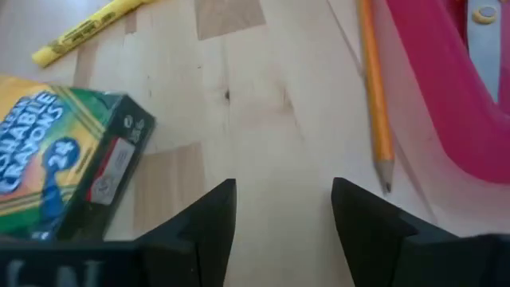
Operator: Which way should the orange pencil @ (374, 95) be pushed to move it toward the nearest side edge of the photo, right or left?
Robot: Right
Operator: Which side of the yellow stick @ (88, 29), left or right, should a spoon go if it must sit between the yellow stick @ (88, 29) and the orange pencil @ (374, 95) in the picture?
Robot: Right
